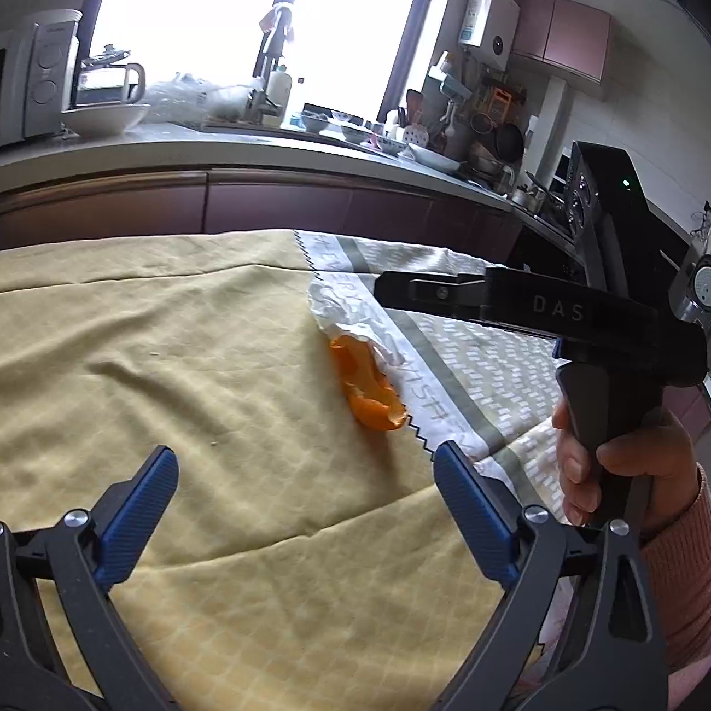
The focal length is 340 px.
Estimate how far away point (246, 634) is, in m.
0.10
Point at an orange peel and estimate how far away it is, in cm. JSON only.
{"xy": [373, 401], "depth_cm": 18.4}
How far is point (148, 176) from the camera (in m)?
0.42
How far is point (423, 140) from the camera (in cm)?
125.7
